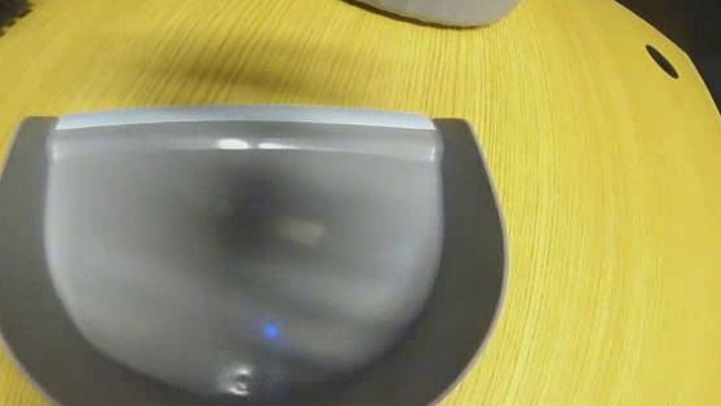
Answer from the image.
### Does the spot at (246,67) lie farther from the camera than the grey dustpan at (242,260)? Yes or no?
yes

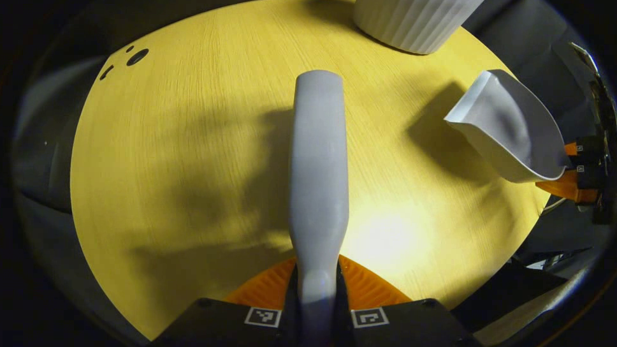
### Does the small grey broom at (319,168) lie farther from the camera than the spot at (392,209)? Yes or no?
no

